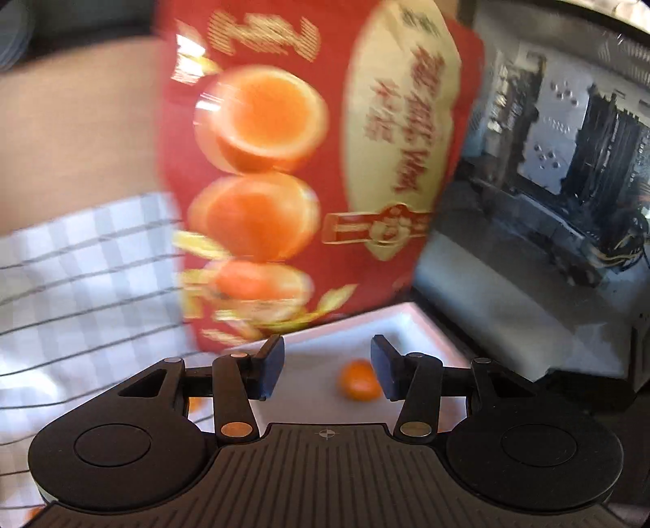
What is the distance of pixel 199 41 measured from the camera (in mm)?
139

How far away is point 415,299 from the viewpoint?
1.307 feet

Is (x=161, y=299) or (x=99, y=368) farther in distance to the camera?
(x=161, y=299)

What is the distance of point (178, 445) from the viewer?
0.167 feet

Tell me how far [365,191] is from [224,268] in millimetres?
127

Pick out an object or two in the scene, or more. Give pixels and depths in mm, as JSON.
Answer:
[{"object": "tangerine", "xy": [360, 382], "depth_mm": 274}]

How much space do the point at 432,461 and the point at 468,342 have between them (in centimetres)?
33.8

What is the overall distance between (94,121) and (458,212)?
17.00 inches

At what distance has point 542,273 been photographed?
1.016ft

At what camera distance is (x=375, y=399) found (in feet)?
0.958

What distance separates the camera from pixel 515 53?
281 mm

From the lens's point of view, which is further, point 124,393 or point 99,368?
point 99,368

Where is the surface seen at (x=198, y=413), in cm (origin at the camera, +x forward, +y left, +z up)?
(25.0, 12.2, -14.1)

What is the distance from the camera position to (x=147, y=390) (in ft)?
0.239

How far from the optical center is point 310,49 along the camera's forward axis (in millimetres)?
162

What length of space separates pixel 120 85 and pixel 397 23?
0.738 feet

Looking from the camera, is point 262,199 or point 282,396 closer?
point 262,199

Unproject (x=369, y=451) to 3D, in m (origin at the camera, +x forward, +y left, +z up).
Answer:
(0.053, -0.009, -0.037)
